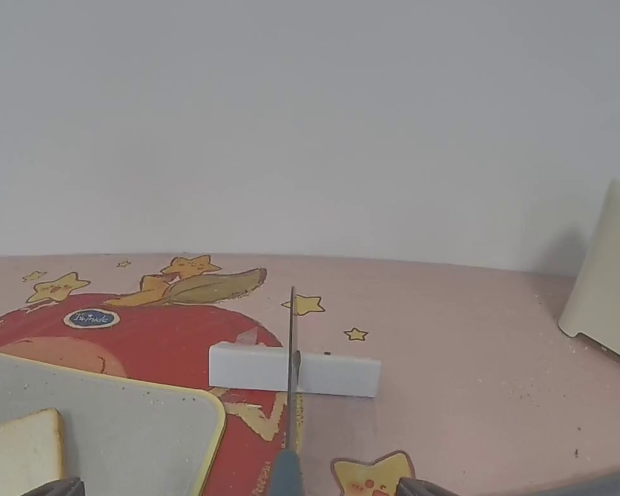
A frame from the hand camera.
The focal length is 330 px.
Which is the far one, the spot at (x=487, y=299) or the spot at (x=213, y=452)?
=> the spot at (x=487, y=299)
